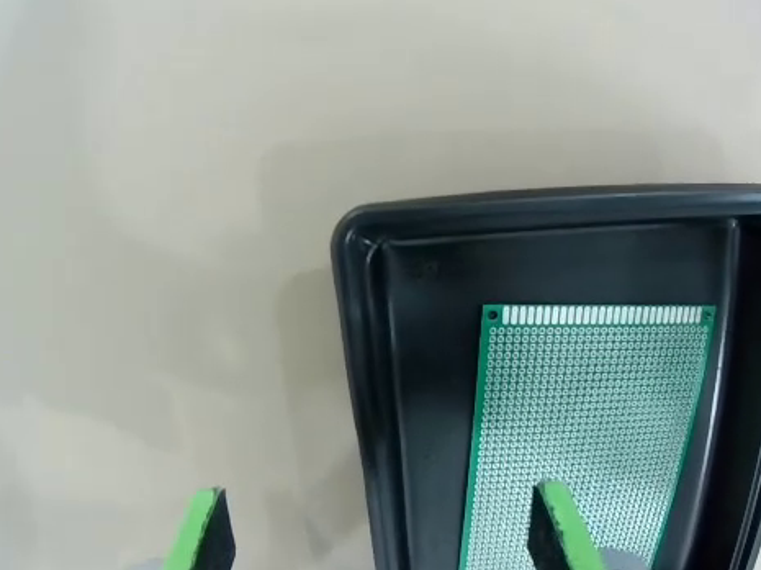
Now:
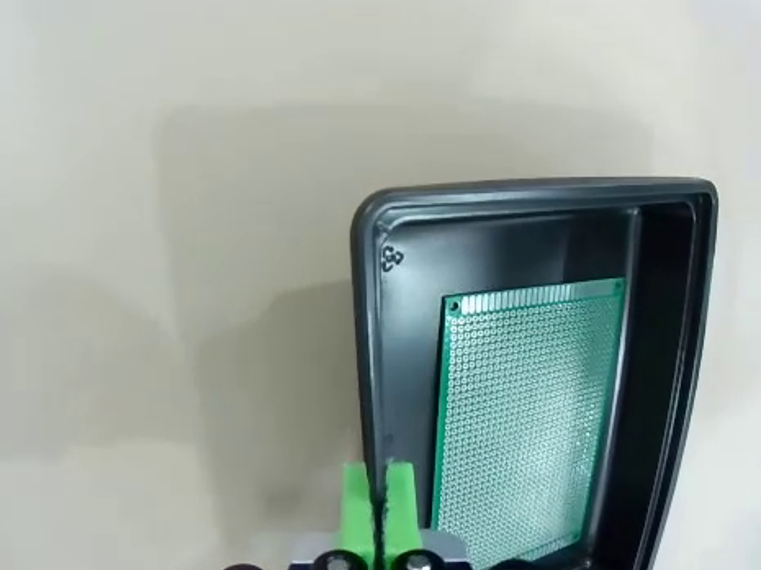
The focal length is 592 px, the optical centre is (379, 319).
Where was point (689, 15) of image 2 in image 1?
out of view
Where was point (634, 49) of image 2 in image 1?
[683, 50]
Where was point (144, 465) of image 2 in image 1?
[72, 471]
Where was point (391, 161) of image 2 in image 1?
[309, 198]
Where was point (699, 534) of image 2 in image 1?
out of view
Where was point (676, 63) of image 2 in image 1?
[753, 68]
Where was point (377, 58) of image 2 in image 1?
[291, 78]
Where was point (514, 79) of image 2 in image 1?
[484, 93]
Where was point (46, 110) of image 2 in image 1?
out of view
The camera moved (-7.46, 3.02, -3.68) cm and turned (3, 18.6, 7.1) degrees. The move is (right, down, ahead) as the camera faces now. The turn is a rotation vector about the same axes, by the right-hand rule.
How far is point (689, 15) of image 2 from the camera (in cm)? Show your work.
Same point in image 1: out of view, so can't triangulate
Depth ≈ 21.5 cm
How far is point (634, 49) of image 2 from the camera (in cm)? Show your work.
Same point in image 1: (683, 50)
Lens distortion: too large to triangulate
Depth ≈ 20.6 cm
